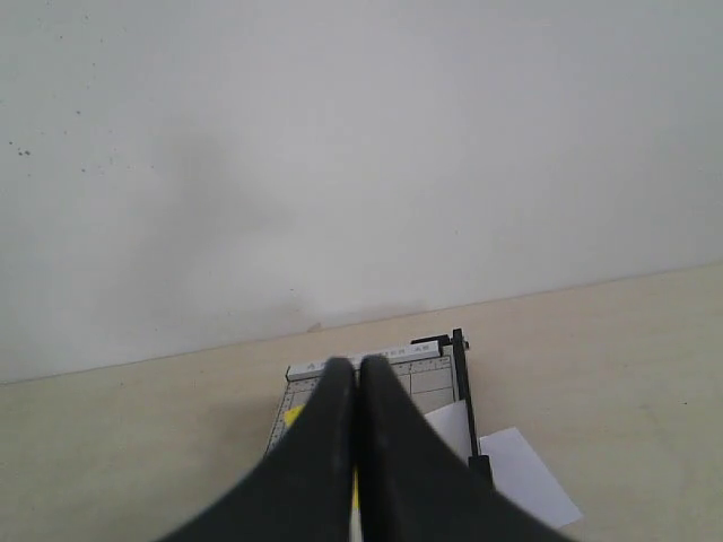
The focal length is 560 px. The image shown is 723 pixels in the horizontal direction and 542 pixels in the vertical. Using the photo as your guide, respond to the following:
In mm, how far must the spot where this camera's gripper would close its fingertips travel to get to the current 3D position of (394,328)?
589

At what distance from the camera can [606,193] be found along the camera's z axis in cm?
62.6

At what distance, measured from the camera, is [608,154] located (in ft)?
1.99

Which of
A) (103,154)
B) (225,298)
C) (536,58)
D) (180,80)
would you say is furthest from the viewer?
(225,298)

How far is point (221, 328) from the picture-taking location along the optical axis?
2.518 feet

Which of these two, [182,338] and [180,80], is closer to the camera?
[180,80]

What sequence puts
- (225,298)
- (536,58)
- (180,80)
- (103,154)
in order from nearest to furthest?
(536,58)
(180,80)
(103,154)
(225,298)

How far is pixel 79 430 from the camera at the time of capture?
0.68 metres

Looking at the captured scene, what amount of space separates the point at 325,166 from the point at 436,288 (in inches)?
8.19

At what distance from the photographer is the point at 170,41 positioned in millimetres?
603

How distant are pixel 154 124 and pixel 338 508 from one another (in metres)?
0.65

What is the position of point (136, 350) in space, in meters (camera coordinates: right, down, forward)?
(-0.318, 0.147, 0.798)

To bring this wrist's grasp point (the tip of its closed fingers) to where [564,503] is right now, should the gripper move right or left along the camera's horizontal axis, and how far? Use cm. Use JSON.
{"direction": "right", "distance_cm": 15.2}

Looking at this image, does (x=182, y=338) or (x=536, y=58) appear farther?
(x=182, y=338)

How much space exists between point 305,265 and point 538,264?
0.29 metres

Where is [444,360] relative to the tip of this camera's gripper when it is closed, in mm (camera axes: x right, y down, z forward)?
(84, 80, 429)

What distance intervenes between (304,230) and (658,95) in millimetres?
413

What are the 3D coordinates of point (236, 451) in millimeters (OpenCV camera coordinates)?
(-124, 207, 568)

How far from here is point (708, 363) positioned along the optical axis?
0.51 metres

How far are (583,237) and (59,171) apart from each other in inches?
25.00

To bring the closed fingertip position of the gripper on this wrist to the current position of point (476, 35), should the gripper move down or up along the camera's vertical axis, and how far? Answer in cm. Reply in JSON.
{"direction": "up", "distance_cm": 24.7}

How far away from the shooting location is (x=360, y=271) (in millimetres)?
704

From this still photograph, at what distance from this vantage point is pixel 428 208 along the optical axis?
65.6 centimetres

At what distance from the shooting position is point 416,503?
67 mm

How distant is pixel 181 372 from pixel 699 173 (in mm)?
670

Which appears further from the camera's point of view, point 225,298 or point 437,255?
point 225,298

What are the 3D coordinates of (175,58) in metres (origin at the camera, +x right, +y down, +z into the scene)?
(-0.200, -0.206, 0.611)
